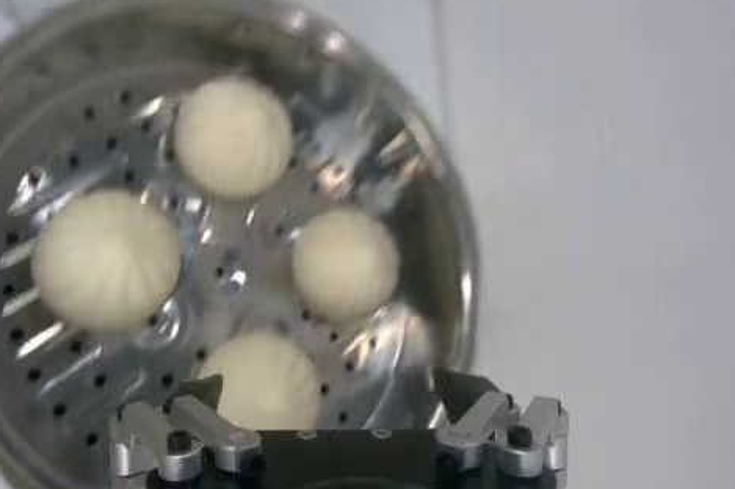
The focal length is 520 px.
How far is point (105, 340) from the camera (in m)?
0.29
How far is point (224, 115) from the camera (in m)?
0.31
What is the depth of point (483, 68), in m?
0.61
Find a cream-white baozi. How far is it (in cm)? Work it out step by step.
Location: (107, 254)
Endpoints: (61, 316), (152, 207)
Size in the image = √((152 − 61)² + (316 − 207)²) = 142 px
Actual size ≈ 7.3 cm
Distance = focal length × actual size ÷ size in the image = 520 × 7.3 ÷ 142 = 26.7 cm
